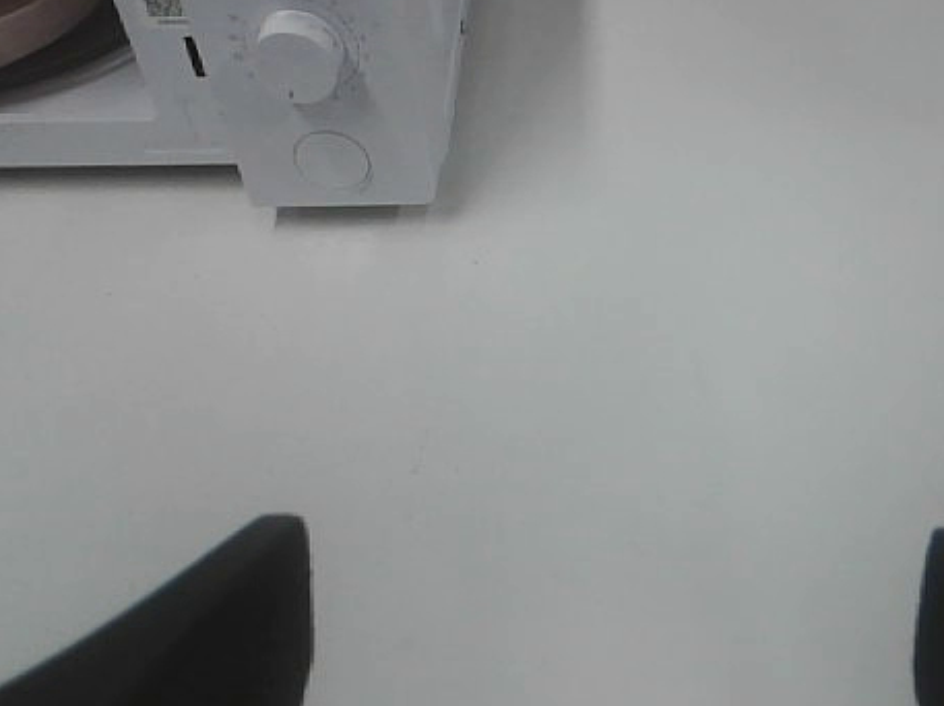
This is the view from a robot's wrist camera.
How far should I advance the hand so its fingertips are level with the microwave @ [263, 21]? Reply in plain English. The forward offset of the microwave from the gripper's fingertips along the gripper's axis is 35.9 cm.
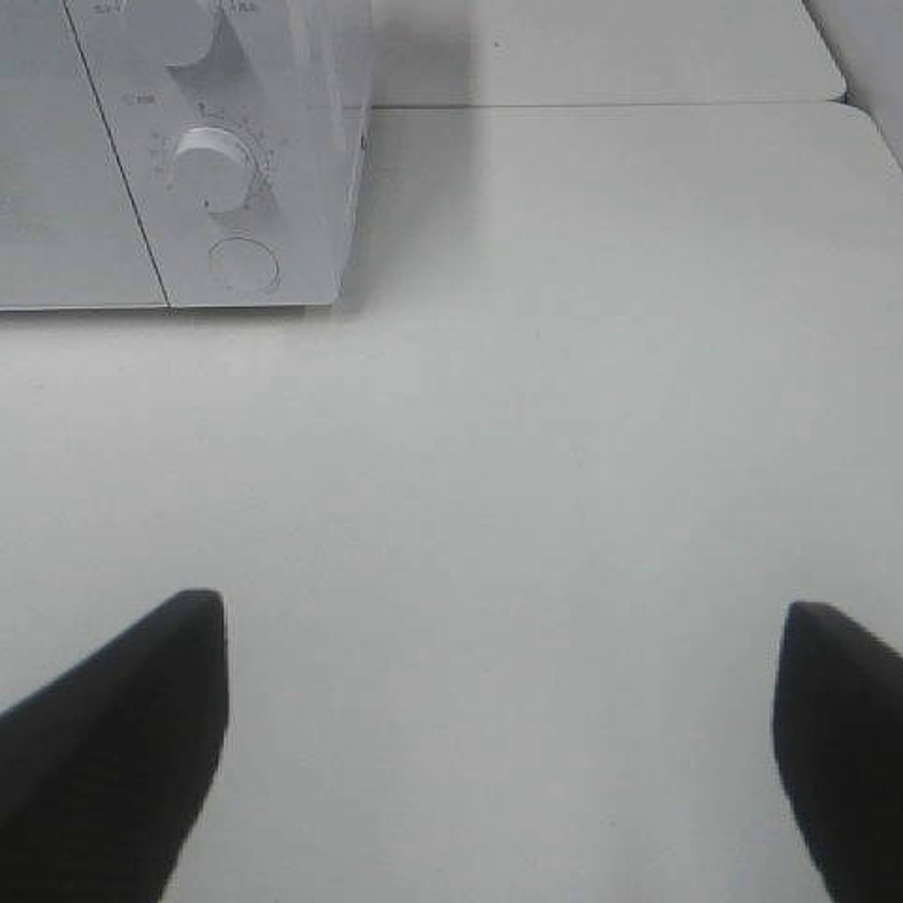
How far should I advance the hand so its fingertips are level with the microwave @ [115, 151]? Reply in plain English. The forward offset of the microwave from the gripper's fingertips along the gripper's axis is 36.3 cm.
